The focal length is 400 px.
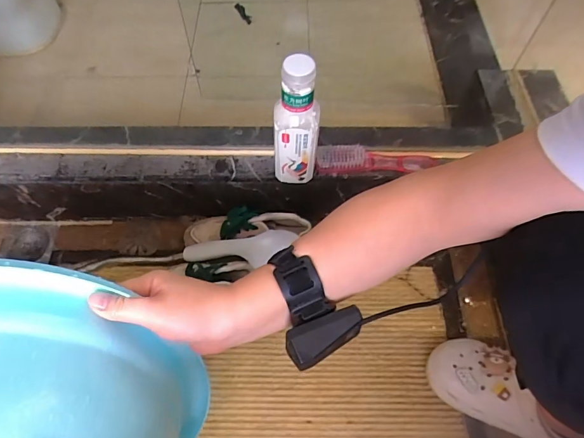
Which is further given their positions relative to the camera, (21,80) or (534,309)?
(21,80)

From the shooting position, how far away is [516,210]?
0.291 metres

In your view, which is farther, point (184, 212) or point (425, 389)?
point (184, 212)

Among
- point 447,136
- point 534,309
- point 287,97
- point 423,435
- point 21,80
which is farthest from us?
point 21,80

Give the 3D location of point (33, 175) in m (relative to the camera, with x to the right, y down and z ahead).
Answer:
(-0.407, -0.068, 0.613)

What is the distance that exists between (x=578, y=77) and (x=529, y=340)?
1046mm

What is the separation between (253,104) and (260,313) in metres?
0.662

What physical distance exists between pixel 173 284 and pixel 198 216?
41.3 cm

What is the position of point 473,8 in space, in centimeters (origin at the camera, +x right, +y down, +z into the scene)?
(48.5, -56.6, 107.7)

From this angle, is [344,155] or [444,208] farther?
[344,155]

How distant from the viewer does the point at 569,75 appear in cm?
103.3

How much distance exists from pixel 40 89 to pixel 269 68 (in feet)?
1.722

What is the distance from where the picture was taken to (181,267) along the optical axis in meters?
0.641

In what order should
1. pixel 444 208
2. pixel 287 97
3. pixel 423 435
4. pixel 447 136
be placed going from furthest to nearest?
1. pixel 447 136
2. pixel 423 435
3. pixel 287 97
4. pixel 444 208

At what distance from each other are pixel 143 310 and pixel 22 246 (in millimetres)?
554

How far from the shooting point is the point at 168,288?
326mm

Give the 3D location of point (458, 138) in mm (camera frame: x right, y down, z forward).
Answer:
(274, -134, 666)

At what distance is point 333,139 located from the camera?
25.49 inches

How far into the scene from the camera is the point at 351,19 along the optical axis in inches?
41.32

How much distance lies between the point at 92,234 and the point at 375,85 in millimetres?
693

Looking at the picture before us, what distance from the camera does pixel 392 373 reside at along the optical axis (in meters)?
0.613

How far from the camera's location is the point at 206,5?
107.0 cm

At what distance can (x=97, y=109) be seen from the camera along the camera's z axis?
895mm
